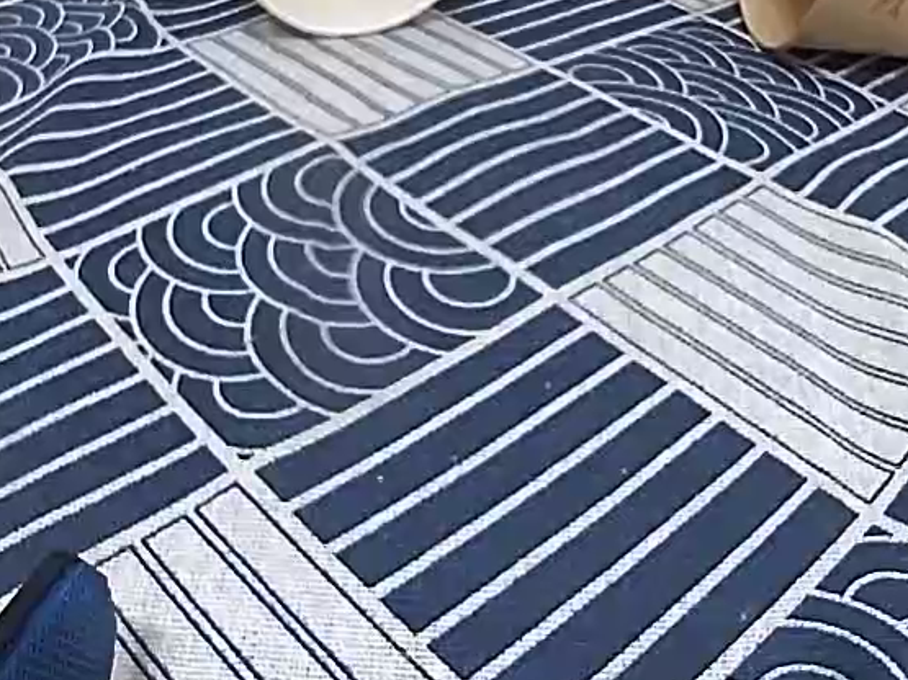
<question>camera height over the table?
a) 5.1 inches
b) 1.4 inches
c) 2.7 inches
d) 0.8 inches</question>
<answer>a</answer>
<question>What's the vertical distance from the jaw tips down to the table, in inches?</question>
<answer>0.8 inches</answer>
